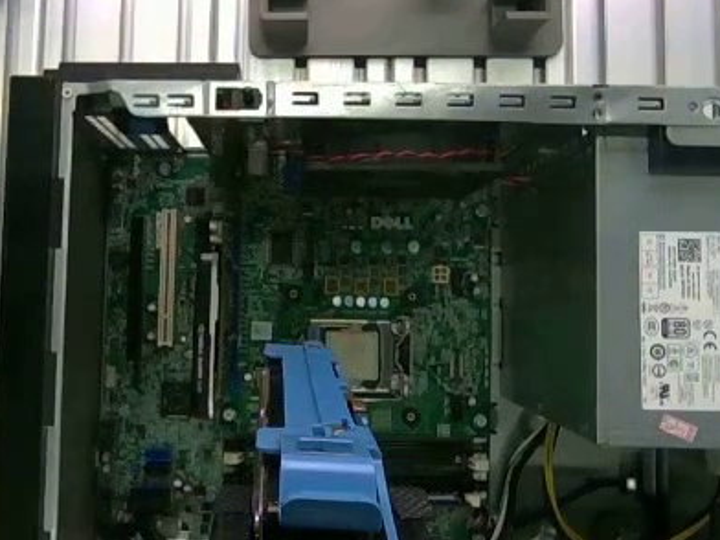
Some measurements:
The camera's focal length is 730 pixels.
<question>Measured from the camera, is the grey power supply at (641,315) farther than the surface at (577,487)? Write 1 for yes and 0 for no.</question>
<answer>0</answer>
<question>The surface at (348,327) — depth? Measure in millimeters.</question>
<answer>It's roughly 459 millimeters from the lens.</answer>
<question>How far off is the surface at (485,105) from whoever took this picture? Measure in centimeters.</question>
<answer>Depth: 31.6 centimeters.</answer>
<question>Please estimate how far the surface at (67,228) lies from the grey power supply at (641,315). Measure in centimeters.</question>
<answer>It's about 25.3 centimeters.</answer>
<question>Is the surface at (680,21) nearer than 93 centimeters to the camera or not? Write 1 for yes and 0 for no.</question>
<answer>1</answer>
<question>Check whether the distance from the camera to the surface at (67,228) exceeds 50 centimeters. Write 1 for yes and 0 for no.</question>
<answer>0</answer>
